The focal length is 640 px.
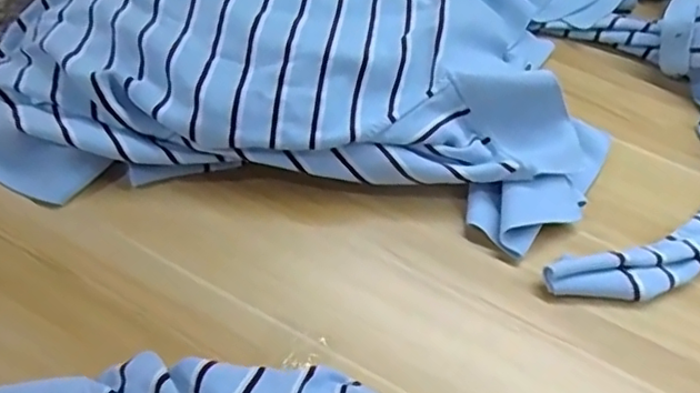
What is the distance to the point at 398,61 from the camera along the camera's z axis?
1.853 ft

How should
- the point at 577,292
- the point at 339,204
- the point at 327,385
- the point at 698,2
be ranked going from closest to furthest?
the point at 327,385
the point at 577,292
the point at 339,204
the point at 698,2

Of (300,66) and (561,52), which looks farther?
(561,52)

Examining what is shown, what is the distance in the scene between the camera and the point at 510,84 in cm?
56.3

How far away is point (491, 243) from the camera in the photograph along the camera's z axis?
546mm

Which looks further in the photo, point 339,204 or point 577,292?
point 339,204

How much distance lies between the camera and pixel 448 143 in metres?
0.56

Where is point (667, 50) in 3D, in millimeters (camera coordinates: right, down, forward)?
(336, -154, 674)

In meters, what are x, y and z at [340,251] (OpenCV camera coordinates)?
(-0.008, 0.048, 0.550)

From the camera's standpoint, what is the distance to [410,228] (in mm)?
565

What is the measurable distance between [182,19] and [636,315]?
0.47 metres

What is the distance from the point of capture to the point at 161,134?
0.56 meters

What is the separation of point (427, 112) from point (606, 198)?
18.9cm

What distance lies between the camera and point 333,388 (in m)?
0.45

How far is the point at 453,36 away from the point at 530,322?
0.874ft

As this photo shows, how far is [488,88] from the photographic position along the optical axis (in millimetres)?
562

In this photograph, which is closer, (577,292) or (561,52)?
(577,292)

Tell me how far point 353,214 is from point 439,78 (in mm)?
142

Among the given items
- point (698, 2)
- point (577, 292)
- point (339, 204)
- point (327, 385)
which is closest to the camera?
point (327, 385)

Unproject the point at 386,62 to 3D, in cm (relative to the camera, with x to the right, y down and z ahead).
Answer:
(3.2, -11.7, 56.2)

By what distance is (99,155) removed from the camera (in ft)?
1.81

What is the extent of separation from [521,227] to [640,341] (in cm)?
13.0

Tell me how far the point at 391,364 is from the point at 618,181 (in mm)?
291
